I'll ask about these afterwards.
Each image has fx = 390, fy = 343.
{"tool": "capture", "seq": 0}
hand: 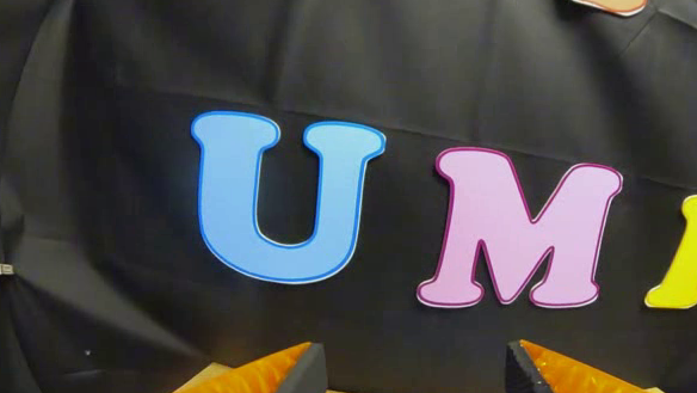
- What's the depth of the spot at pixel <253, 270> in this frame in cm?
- Approximately 63.9 cm
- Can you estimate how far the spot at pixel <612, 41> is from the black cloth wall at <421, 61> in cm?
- Approximately 37.4 cm
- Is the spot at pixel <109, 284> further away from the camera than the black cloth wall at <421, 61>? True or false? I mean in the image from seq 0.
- True
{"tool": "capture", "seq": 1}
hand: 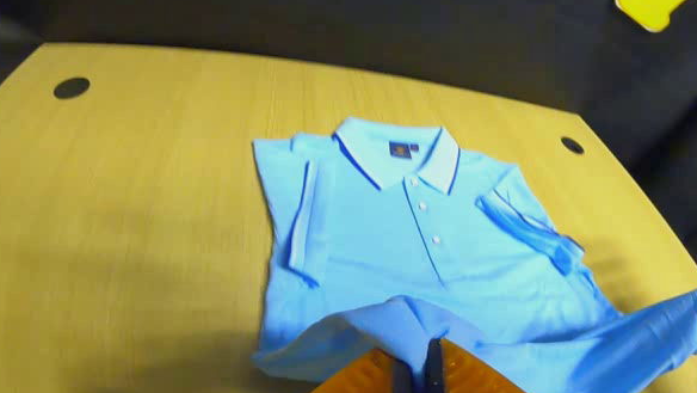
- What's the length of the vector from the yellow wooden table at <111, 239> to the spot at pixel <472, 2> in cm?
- Approximately 54.0 cm
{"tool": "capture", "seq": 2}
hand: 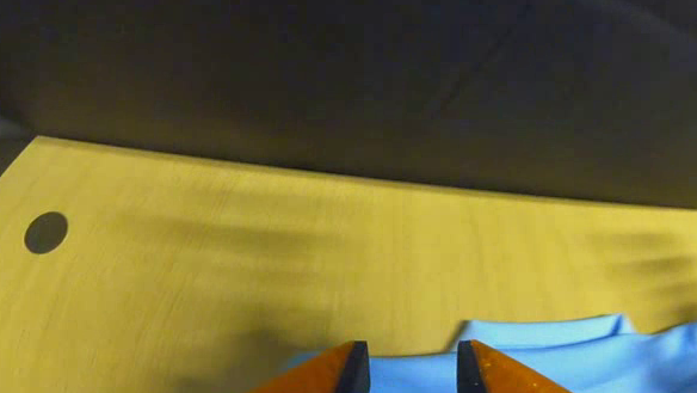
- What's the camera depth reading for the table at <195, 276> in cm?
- Approximately 27.7 cm
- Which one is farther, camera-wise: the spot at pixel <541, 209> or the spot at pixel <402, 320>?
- The spot at pixel <541, 209>
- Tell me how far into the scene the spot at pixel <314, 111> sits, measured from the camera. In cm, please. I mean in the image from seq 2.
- Approximately 25.8 cm
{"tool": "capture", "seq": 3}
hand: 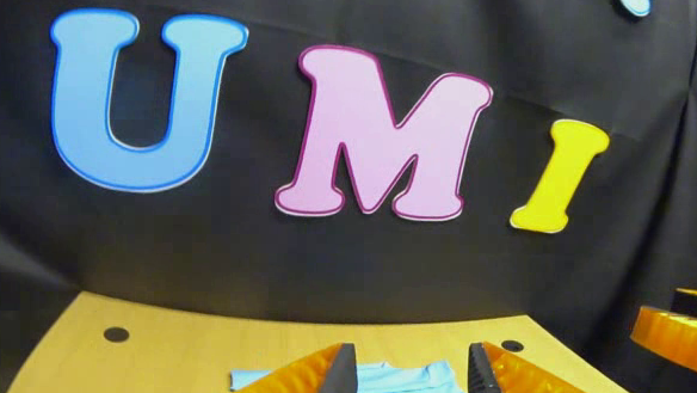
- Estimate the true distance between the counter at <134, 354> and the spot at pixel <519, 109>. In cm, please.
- Approximately 87.7 cm
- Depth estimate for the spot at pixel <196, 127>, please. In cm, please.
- Approximately 54.1 cm
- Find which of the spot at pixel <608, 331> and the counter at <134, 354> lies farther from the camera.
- The spot at pixel <608, 331>
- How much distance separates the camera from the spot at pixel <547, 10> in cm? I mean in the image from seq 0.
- Approximately 55.1 cm
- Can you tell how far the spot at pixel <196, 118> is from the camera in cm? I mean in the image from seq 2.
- Approximately 28.4 cm
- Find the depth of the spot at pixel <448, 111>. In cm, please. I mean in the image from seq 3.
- Approximately 60.4 cm
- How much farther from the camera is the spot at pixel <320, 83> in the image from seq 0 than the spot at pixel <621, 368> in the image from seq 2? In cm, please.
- 38.0 cm
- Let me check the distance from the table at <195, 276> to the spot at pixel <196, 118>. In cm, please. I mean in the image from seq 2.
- Approximately 13.8 cm
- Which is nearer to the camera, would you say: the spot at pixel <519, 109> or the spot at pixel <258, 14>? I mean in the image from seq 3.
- The spot at pixel <258, 14>
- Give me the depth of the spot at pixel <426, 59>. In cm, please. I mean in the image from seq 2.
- Approximately 19.6 cm
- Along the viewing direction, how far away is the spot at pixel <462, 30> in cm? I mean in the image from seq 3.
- Approximately 56.2 cm
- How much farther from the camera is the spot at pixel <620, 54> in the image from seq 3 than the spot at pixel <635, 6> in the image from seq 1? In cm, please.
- 18.4 cm
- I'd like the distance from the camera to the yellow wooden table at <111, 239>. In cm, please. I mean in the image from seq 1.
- Approximately 29.2 cm
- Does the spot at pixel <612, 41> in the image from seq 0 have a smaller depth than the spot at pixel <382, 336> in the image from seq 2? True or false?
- False
